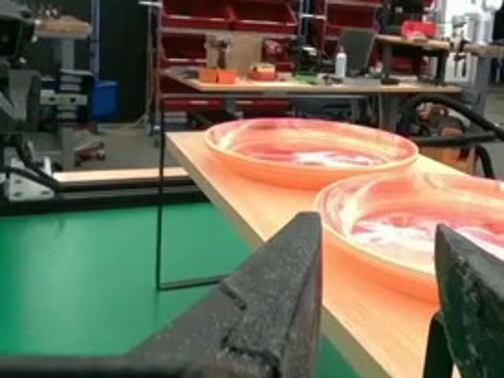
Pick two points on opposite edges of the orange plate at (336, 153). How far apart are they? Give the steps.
Actual span: about 15.6 cm
Edges: (215, 154), (416, 154)
Apparent span = 416 - 215 = 201 px
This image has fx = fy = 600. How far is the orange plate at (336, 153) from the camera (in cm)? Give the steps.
Distance = focal length * actual span / apparent span = 600 * 15.6 / 201 = 46.6 cm
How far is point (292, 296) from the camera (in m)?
0.073
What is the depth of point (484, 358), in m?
0.080
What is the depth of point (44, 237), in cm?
62.6
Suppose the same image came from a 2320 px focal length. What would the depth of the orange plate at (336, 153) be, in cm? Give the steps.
Distance = focal length * actual span / apparent span = 2320 * 15.6 / 201 = 180.1 cm
